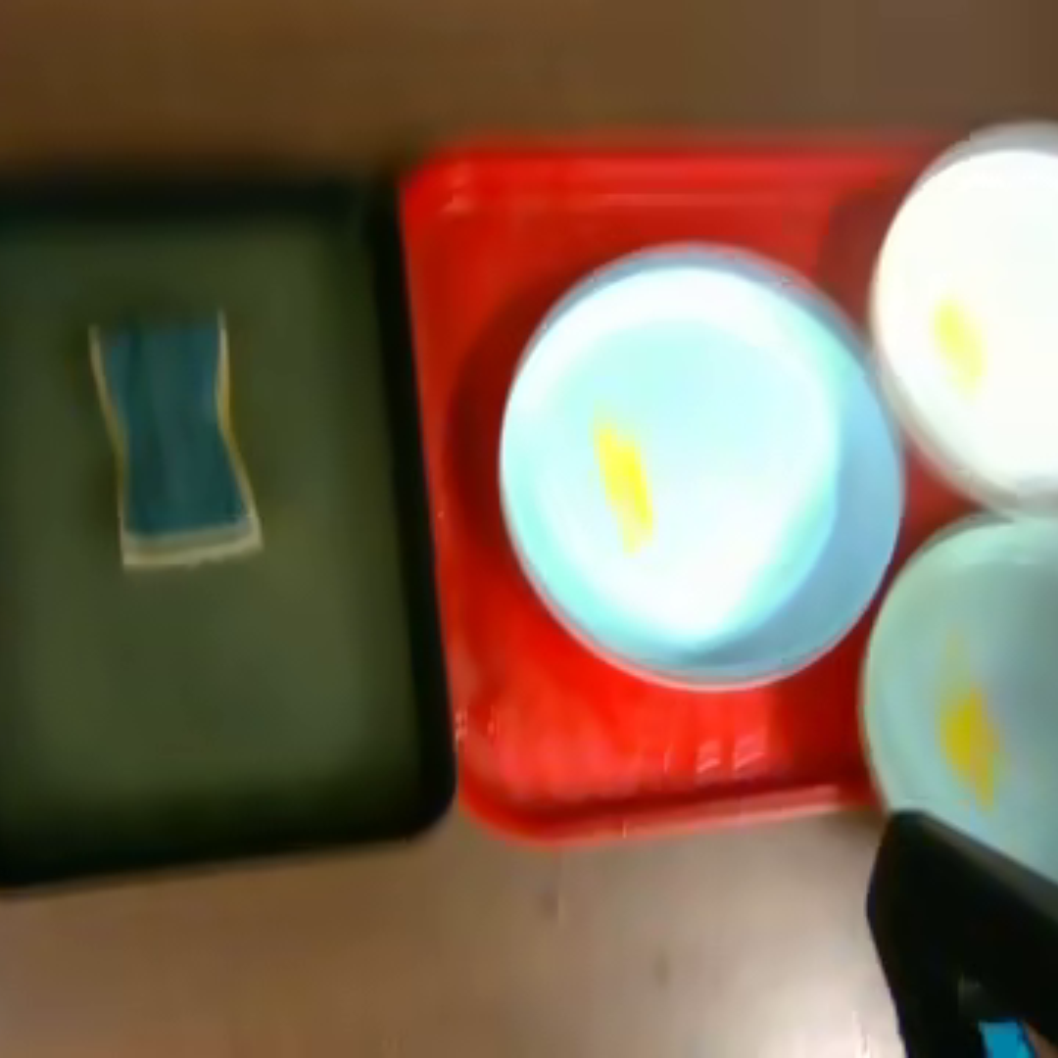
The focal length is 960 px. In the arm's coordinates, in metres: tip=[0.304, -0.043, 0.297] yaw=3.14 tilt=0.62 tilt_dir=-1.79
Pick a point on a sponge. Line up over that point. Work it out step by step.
Sponge: at (174, 445)
Where the gripper would land: (293, 721)
Error right in the picture ≈ -0.050 m
Error up in the picture ≈ 0.109 m
Picture right, in the arm's axes = (cos(yaw), sin(yaw)) = (cos(3.14), sin(3.14)) = (-1.000, 0.002)
Picture up, in the arm's axes = (-sin(yaw), cos(yaw)) = (-0.002, -1.000)
Move = error right * picture right + error up * picture up = -0.050 * (-1.000, 0.002) + 0.109 * (-0.002, -1.000) = (0.050, -0.109) m
Target = tip + move = (0.304, -0.043) + (0.050, -0.109) = (0.354, -0.152) m
Distance to move = sqrt(0.050^2 + (-0.109)^2) = 0.120 m
Already lined up (within 0.02 m)? 0.120 >= 0.02, so no
